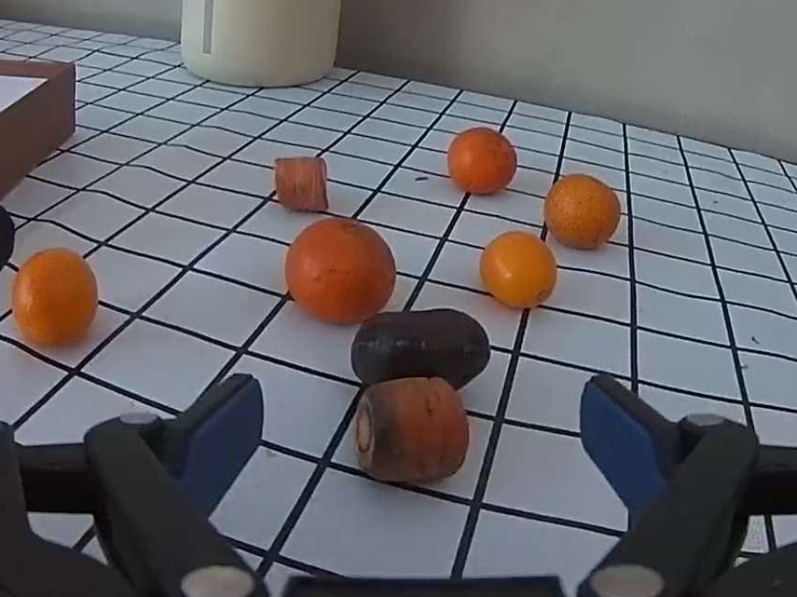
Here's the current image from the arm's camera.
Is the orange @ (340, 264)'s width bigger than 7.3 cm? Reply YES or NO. NO
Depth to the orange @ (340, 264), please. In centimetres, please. 25.9
